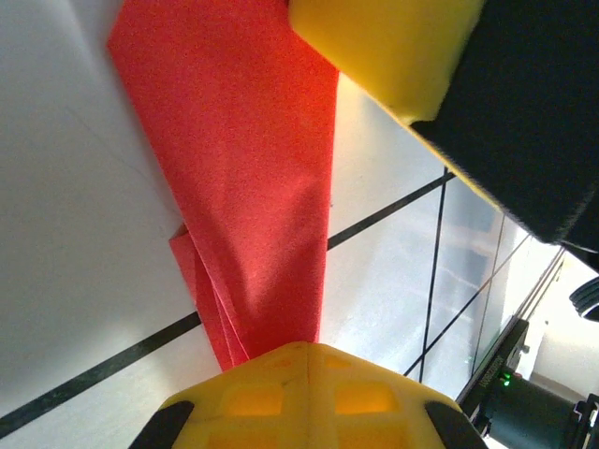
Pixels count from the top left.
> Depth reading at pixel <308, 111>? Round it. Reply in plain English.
In camera coordinates, pixel <308, 111> has a depth of 9 centimeters.
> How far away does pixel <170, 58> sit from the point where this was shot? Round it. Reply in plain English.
From the lens, pixel <170, 58> is about 6 centimeters away.
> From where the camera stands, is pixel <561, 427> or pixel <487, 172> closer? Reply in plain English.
From the camera's viewpoint, the closer of pixel <561, 427> and pixel <487, 172> is pixel <487, 172>.
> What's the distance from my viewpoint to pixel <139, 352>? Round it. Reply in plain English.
The estimated depth of pixel <139, 352> from the camera is 8 centimeters.
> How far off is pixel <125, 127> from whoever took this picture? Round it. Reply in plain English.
The range from the camera to pixel <125, 127> is 6 centimeters.
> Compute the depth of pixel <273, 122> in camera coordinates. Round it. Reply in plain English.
Pixel <273, 122> has a depth from the camera of 8 centimeters.
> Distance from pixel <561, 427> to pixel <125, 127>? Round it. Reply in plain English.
The actual distance between pixel <125, 127> and pixel <561, 427> is close to 37 centimeters.
